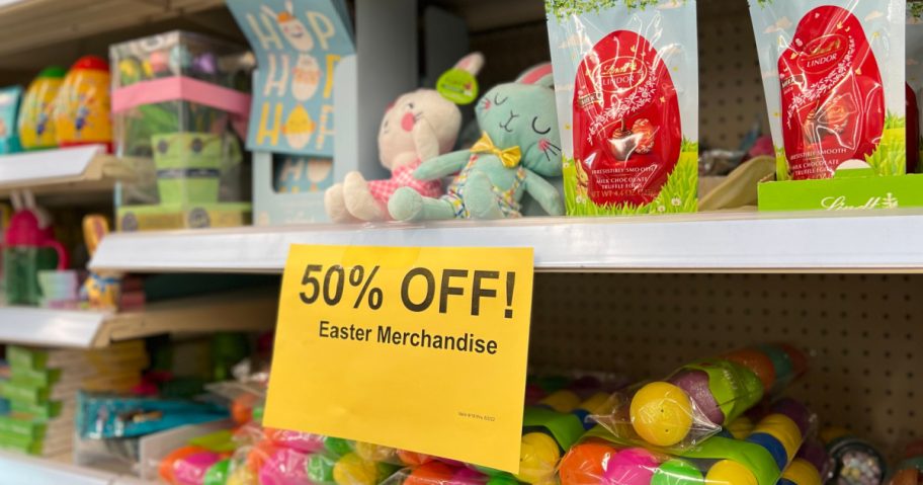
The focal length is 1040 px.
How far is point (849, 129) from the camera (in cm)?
87.5
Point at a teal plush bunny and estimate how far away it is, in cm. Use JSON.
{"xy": [497, 159], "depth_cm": 105.7}
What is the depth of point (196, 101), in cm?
128.7
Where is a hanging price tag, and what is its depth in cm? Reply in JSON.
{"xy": [405, 347], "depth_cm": 100.7}
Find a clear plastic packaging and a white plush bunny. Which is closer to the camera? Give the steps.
Clear plastic packaging: pixel (699, 397), depth ≈ 98.0 cm
White plush bunny: pixel (403, 152), depth ≈ 115.0 cm
Compare the depths: 98.0 < 115.0
Closer to the camera: clear plastic packaging
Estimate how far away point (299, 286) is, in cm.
108.0
